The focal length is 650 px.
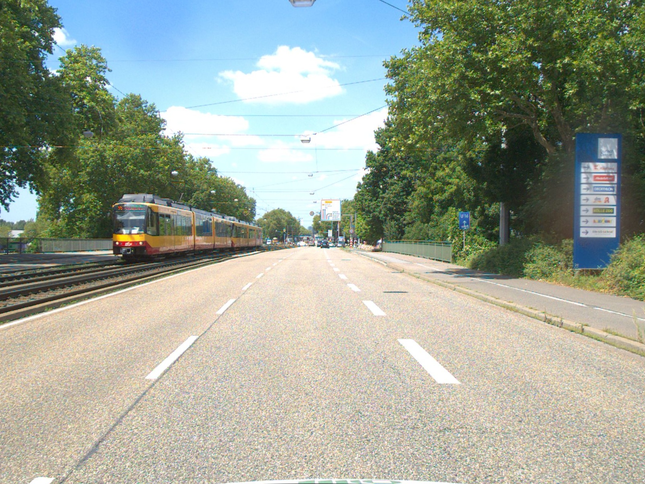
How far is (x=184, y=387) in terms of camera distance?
6509 mm

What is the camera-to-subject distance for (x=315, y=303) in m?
14.9

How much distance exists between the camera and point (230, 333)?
10.2 meters

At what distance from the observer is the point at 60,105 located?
40235 millimetres

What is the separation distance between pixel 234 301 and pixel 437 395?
9285 mm

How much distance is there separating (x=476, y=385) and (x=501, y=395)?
1.41 feet

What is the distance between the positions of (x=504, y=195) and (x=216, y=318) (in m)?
20.6

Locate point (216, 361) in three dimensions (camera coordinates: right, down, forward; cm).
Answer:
(-131, 140, 800)

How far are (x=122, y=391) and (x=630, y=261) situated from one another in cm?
1470

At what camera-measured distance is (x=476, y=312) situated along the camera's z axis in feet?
45.4

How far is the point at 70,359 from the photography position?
25.5ft

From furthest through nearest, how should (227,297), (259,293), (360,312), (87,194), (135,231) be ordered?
1. (87,194)
2. (135,231)
3. (259,293)
4. (227,297)
5. (360,312)

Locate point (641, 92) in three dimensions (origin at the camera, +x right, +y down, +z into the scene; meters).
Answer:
(11.58, -5.17, 23.77)

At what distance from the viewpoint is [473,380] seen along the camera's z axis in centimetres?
709

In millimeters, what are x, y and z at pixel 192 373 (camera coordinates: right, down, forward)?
(-1448, 1395, 7264)

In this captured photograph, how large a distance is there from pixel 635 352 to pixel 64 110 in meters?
38.4

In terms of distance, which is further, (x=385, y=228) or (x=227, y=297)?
(x=385, y=228)

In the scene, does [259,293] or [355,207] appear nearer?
[259,293]

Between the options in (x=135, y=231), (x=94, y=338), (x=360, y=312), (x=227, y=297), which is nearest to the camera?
(x=94, y=338)

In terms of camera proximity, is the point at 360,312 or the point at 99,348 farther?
the point at 360,312

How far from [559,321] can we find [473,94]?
11573 mm

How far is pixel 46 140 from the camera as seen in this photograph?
38852 mm

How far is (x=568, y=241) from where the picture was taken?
24.0m
